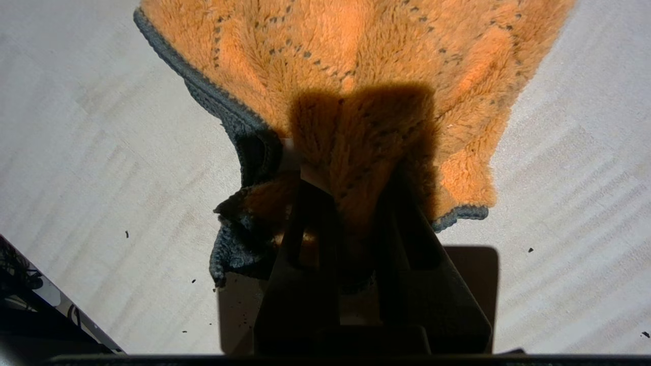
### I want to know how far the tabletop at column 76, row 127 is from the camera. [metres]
About 0.139 m

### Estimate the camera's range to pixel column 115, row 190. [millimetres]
About 140 mm

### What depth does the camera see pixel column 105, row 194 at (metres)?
About 0.141 m

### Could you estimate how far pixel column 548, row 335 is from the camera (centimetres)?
About 12.9 cm

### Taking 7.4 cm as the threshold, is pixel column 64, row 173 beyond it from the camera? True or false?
True

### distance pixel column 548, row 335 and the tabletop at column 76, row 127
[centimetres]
About 21.4 cm

